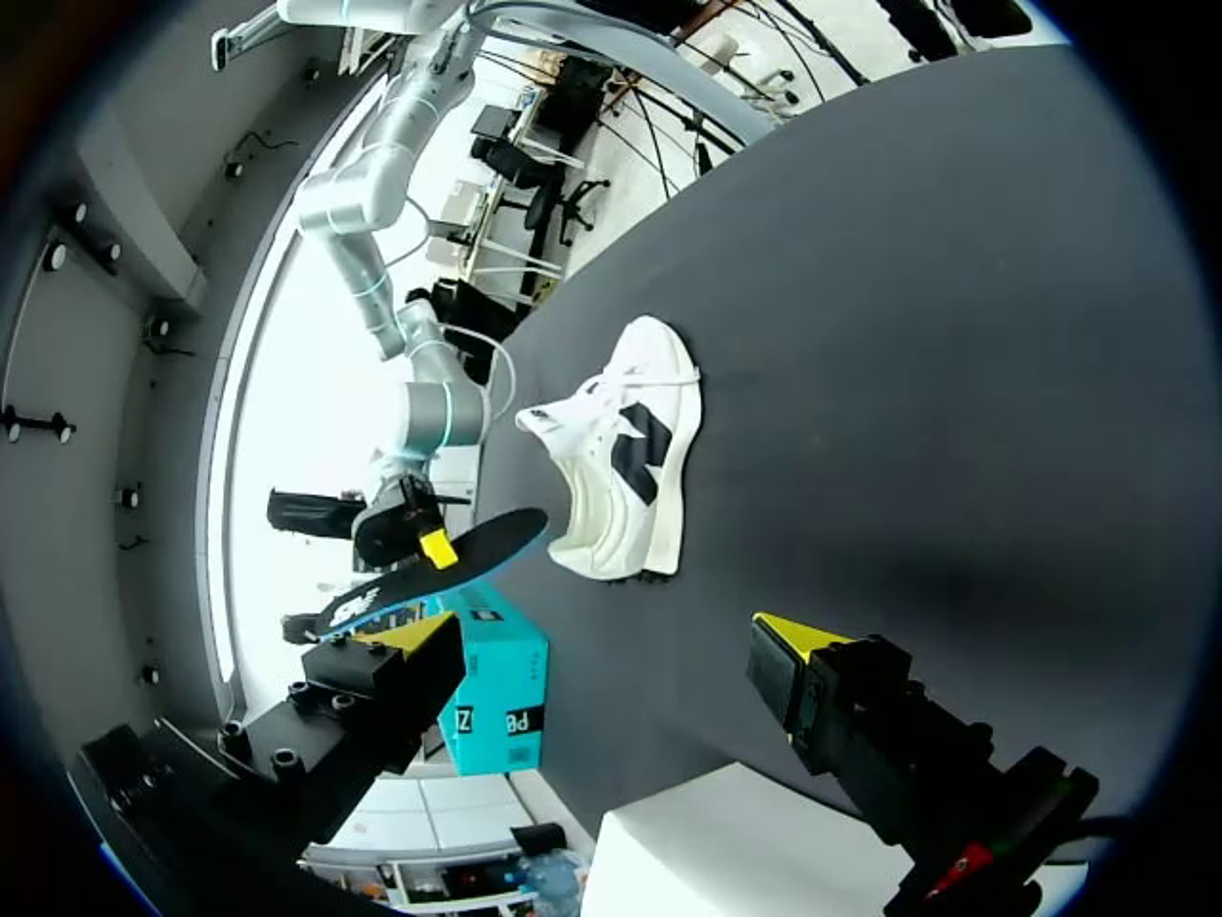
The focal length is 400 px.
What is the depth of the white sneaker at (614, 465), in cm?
40.8
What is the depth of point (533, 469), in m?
0.782
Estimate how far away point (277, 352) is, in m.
2.464
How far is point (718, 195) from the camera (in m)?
0.409
